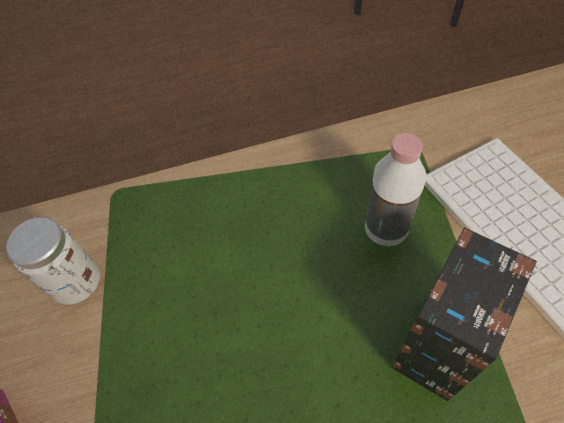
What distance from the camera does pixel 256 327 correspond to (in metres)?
0.556

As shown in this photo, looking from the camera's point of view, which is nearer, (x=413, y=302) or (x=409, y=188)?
(x=409, y=188)

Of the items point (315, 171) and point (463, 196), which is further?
point (315, 171)

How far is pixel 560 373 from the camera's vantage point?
1.676 feet

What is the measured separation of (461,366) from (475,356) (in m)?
0.034

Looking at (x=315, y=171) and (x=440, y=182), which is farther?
(x=315, y=171)

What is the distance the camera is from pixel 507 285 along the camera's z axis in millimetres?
398

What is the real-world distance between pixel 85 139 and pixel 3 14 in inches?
35.82

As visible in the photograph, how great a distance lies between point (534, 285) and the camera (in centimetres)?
54.7

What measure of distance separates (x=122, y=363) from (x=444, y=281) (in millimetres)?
364

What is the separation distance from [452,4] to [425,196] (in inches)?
63.96

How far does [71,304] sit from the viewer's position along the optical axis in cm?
58.5

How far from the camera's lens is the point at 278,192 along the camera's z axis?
65.7 centimetres

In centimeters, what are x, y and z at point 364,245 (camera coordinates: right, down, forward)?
(10.4, 4.3, 60.5)

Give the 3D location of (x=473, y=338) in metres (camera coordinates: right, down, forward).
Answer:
(0.150, 0.100, 0.376)

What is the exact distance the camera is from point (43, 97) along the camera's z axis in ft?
5.872

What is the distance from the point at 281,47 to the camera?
1.868 metres
